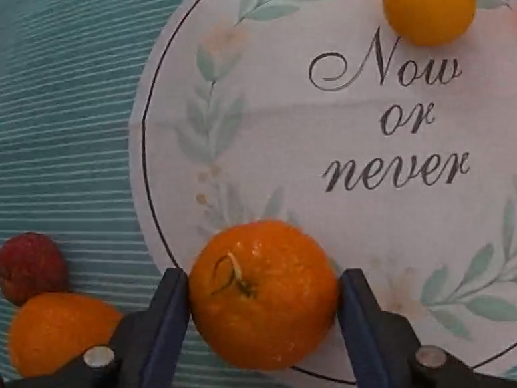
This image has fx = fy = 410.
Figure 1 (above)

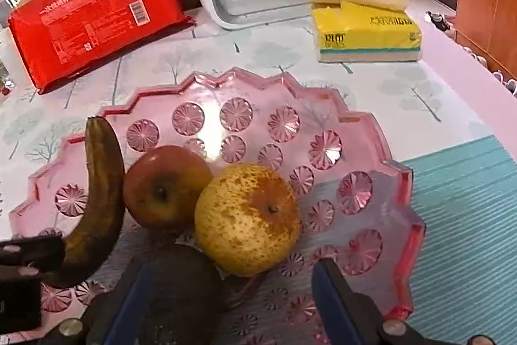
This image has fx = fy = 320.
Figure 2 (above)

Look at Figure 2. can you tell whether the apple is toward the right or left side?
left

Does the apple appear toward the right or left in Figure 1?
left

